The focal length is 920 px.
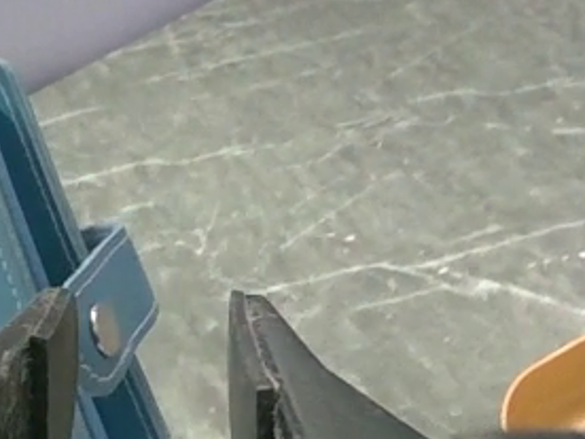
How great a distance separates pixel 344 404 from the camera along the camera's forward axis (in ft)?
0.31

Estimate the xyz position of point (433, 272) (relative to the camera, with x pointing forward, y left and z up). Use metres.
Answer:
(0.589, -0.086, -0.033)

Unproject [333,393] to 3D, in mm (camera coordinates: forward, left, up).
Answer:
(97, -4, -18)

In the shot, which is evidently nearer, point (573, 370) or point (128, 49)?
point (573, 370)

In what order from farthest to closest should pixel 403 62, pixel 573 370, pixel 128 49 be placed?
pixel 128 49 > pixel 403 62 > pixel 573 370

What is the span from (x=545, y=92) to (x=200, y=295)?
279mm

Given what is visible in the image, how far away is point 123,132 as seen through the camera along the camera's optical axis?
744 millimetres

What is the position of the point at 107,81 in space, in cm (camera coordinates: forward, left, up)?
(79.3, 16.4, 12.1)

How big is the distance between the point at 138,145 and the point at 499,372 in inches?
13.41

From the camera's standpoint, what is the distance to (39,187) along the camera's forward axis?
0.639ft

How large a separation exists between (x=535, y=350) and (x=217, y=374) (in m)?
0.19

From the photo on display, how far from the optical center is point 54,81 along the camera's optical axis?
82.2 centimetres

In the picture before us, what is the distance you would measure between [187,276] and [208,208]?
0.06 m

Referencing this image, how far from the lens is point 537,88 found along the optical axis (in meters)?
0.66

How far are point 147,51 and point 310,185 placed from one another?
23.8 cm

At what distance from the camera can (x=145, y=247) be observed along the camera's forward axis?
66.1 cm

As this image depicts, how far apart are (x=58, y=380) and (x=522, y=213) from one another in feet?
1.69

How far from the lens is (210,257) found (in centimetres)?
64.1

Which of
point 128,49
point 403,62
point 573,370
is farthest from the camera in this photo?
point 128,49

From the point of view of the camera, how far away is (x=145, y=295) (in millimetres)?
207

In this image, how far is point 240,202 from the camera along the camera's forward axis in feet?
2.18

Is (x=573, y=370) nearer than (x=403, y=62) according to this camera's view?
Yes

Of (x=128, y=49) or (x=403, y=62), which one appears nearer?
(x=403, y=62)
